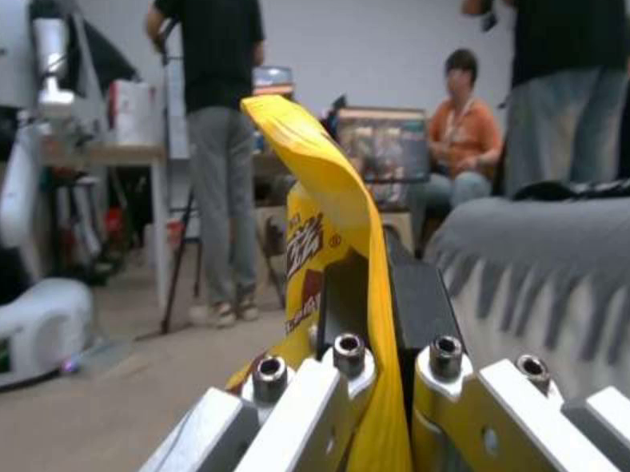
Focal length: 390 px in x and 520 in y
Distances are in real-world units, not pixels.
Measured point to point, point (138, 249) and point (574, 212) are 3.6 m apart.
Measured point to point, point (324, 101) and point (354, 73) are 0.4 m apart.
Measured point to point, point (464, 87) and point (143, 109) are 1.9 m apart.
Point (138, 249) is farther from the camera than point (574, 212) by 3.1 m.
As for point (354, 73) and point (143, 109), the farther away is point (354, 73).
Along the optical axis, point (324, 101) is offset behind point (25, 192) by 2.9 m.
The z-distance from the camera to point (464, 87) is 2.5 m.
